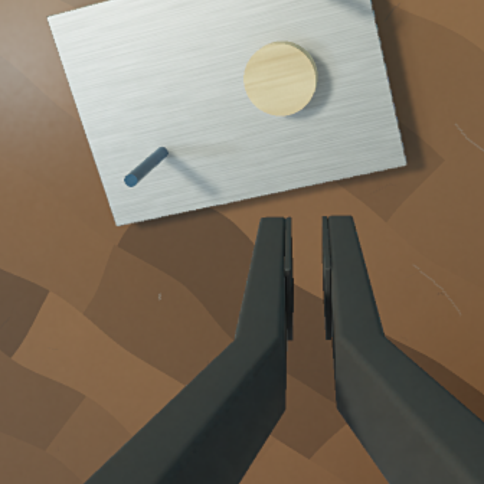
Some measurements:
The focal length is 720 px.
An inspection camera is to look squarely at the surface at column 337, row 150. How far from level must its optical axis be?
90°.
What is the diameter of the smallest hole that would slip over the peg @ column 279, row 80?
0.032 meters.
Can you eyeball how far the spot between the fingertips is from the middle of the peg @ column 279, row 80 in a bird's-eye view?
0.031 meters.
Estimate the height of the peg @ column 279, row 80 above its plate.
0.011 meters.
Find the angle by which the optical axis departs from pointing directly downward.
24°.
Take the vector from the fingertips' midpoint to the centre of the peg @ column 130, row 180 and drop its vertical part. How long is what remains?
0.097 meters.
